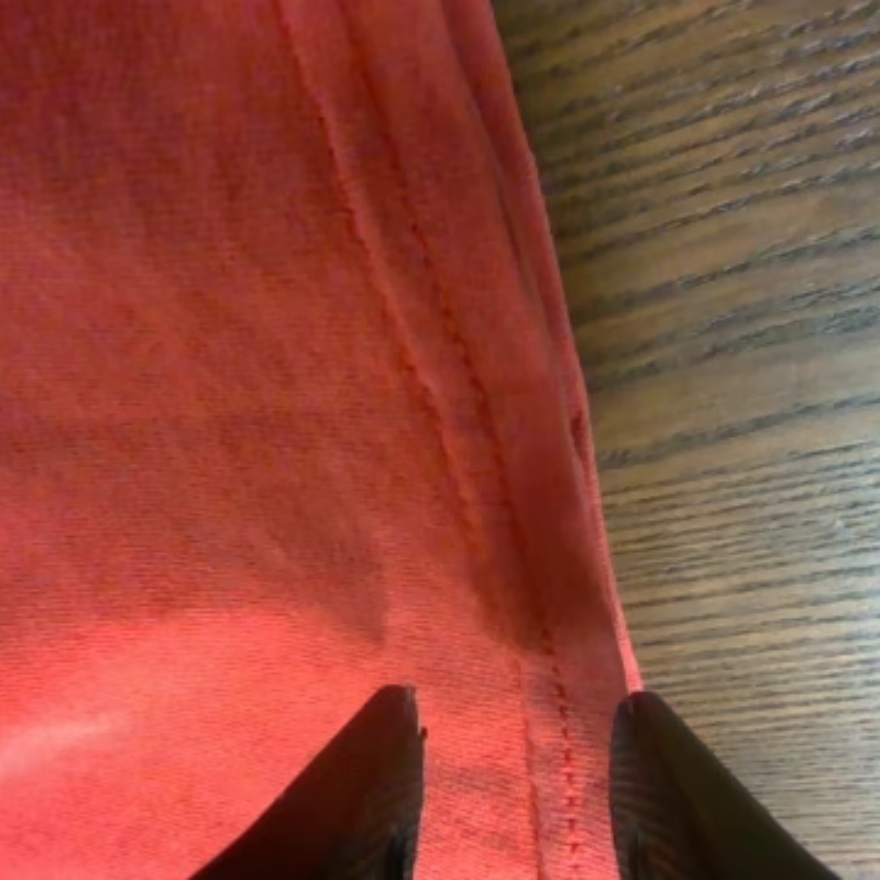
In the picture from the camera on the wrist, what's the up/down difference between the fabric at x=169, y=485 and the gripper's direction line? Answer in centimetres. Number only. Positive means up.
2.0
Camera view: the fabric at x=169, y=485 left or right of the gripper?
left
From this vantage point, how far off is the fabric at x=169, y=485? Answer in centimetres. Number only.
10.8
